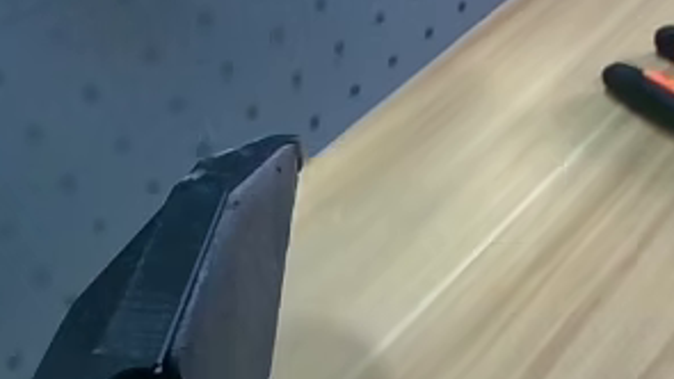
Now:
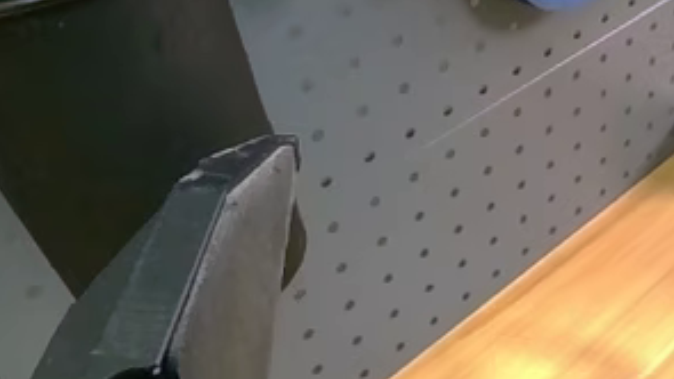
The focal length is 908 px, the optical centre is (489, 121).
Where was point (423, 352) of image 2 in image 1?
[423, 72]
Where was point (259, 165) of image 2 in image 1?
on the gripper
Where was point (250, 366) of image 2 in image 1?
on the gripper
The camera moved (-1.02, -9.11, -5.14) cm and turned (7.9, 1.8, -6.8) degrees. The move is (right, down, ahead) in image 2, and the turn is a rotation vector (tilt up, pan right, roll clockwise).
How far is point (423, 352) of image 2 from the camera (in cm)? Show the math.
In image 1: (423, 72)
Lens distortion: small
With the camera's turn undone = (423, 72) rotated by (-7.9, -1.8, 6.8) degrees = (393, 188)
Parallax in y = 188 - 352 = -164 px
Pixels from centre = 188 - 121 = 67 px
Depth = (focal length · move down - pixels from centre · move ahead) / parallax = (908 · (-9.11) - 67 · (-5.14)) / (-164) = (-8271.88 - (-344.38)) / (-164) = -7927.5 / (-164) = 48.3 cm
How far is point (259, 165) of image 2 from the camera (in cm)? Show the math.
In image 1: it moves with the camera, so can't triangulate
Depth ≈ 11.3 cm
